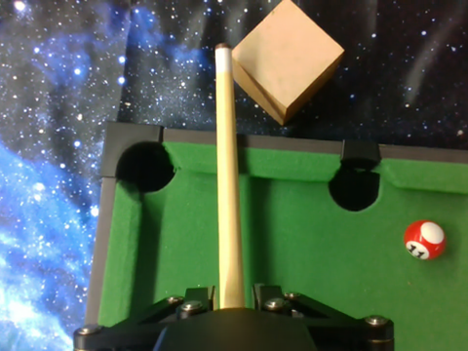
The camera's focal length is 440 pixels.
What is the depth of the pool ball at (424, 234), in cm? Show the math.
Actual span: about 2.4 cm
Edge pixels: (424, 220), (424, 259)
Apparent span = 259 - 220 = 39 px
Depth = focal length * actual span / apparent span = 440 * 2.4 / 39 = 27.1 cm
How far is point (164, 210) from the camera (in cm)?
30.3
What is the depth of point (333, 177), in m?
0.292
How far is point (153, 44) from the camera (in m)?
0.371
